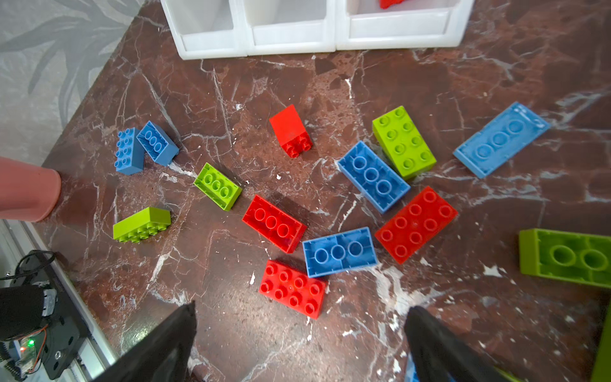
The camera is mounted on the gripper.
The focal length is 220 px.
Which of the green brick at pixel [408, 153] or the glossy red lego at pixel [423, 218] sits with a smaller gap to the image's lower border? The glossy red lego
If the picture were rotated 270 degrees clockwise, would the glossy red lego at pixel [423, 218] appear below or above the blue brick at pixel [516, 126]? Below
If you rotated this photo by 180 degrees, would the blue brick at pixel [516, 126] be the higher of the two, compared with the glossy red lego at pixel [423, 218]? No
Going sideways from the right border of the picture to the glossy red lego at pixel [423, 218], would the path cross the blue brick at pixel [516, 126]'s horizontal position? Yes
